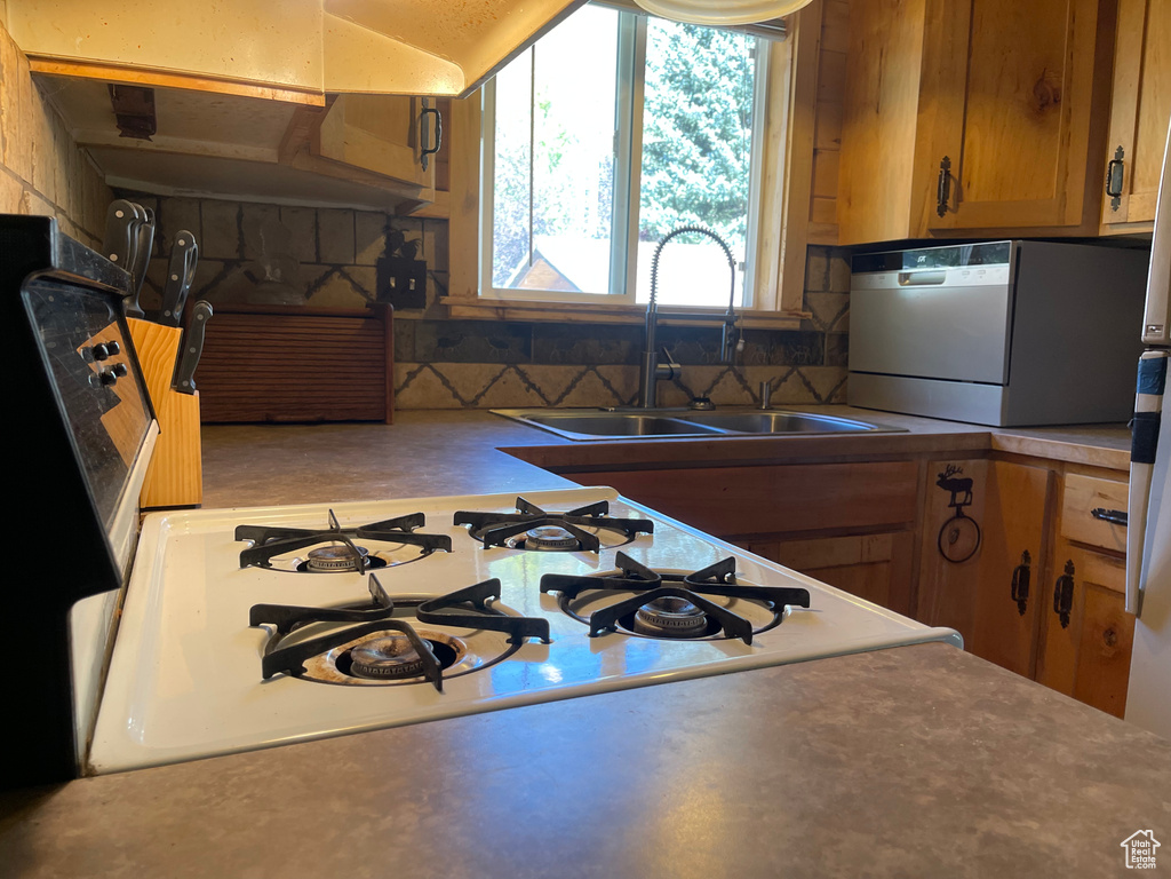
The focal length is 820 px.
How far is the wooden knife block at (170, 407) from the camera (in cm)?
102.8
